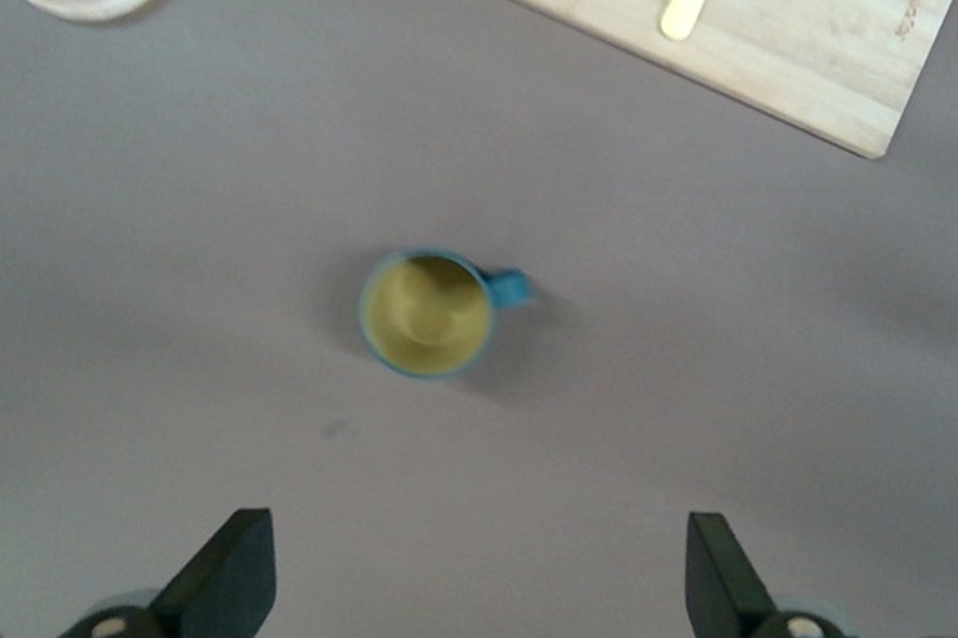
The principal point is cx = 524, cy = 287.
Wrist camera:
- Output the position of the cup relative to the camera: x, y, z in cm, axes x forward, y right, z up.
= [52.9, -7.2, -1.5]
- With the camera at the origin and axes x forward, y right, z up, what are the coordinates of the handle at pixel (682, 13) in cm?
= [50.2, 11.4, 19.8]
